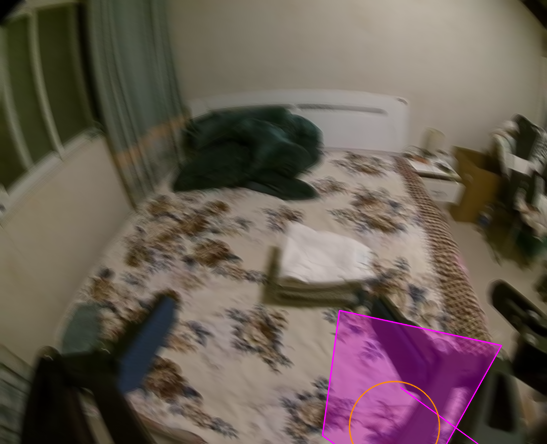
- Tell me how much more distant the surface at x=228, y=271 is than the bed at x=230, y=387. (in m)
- 0.32 meters
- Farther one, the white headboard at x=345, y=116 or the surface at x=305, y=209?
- the white headboard at x=345, y=116
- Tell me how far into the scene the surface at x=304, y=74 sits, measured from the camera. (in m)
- 1.50 meters
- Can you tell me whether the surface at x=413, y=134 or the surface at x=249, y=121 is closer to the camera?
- the surface at x=249, y=121
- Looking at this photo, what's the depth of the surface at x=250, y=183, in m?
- 1.29 meters
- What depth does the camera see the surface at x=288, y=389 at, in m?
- 0.53 meters
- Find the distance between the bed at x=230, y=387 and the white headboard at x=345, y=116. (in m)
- 1.79 meters
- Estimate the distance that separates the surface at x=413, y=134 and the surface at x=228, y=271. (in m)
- 1.80 meters
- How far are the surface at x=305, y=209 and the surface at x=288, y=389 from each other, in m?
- 0.82 meters
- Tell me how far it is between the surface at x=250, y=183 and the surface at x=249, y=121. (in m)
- 0.37 meters
